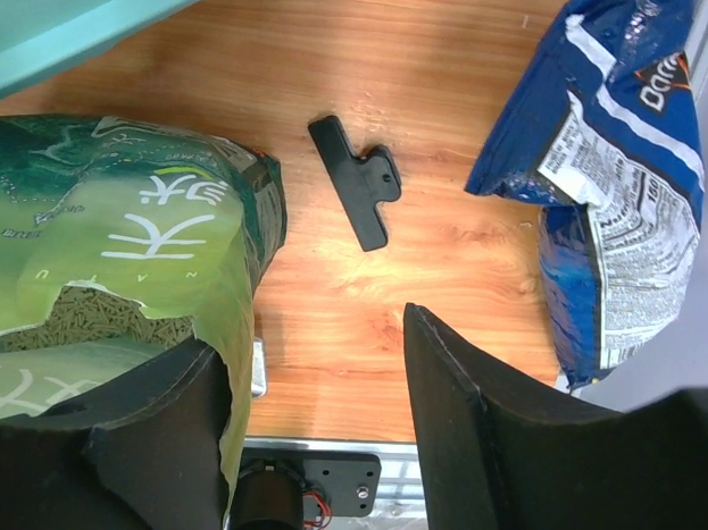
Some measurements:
Prompt: Right or left: which way to slide the gripper toward the blue bag at (613,178)? Answer in a sentence.
Response: In this image, the blue bag at (613,178) sits on the gripper's right.

Prompt: Q: how far are the fingertips from the black clip at (357,195)? Give it in mm. Answer in a sentence.
Response: Right now, the black clip at (357,195) is 202 mm from the gripper tips.

Prompt: Tell me whether the jaws would still fall short of the blue bag at (613,178) once pushed 100 mm along their axis.
Response: No

